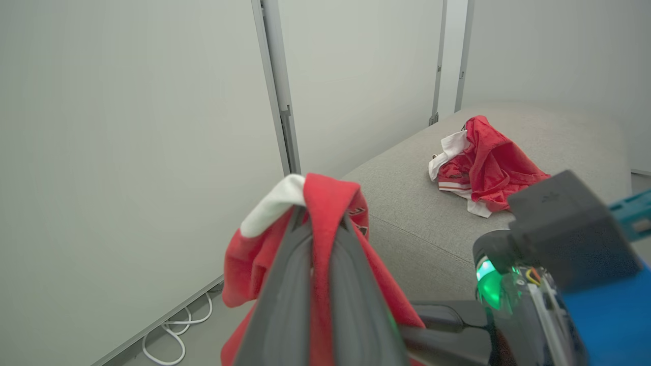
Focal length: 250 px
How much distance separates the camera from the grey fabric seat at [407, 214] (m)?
That's 0.474 m.
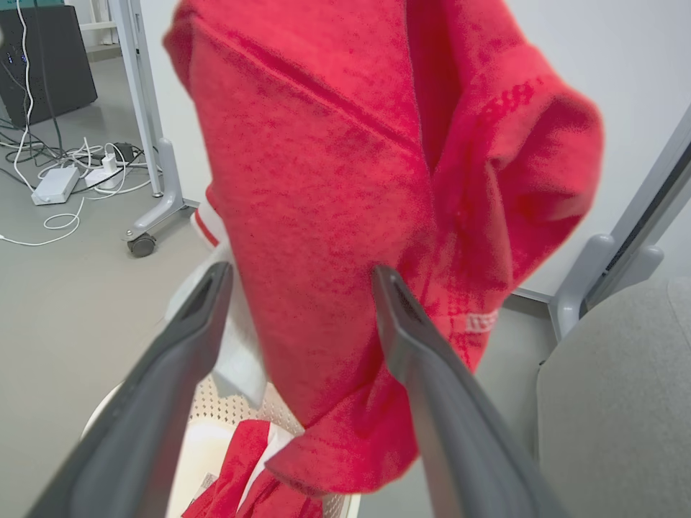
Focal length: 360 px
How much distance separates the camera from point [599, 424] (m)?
That's 0.358 m.
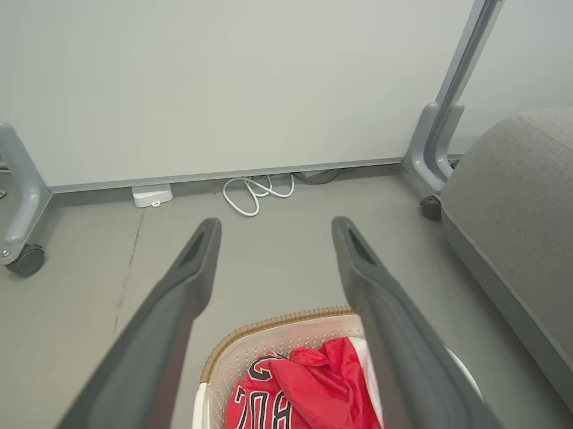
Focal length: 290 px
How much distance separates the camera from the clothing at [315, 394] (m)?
That's 0.345 m.
